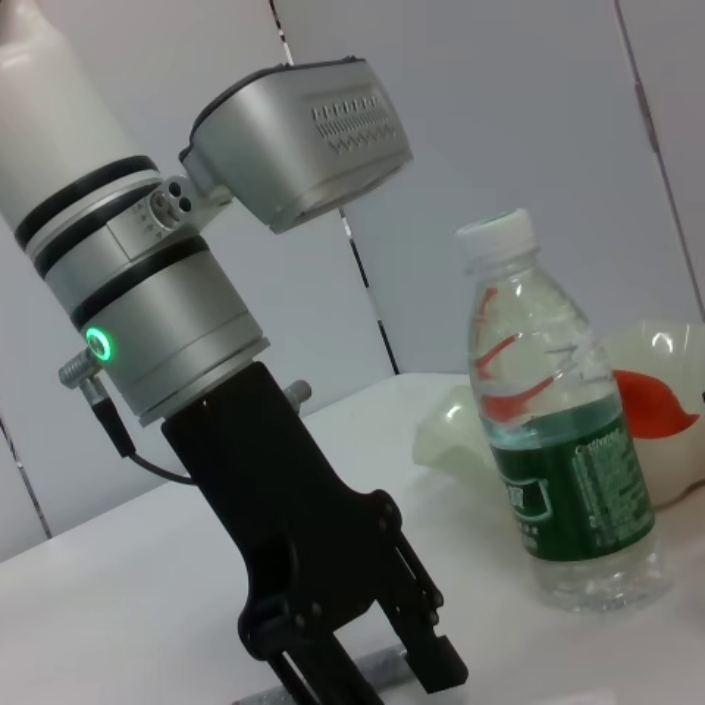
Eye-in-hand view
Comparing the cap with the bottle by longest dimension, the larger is the bottle.
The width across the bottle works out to 5.8 cm.
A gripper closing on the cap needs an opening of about 1.8 cm.
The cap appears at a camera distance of 36.9 cm.
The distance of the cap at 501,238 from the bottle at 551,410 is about 7.5 cm.
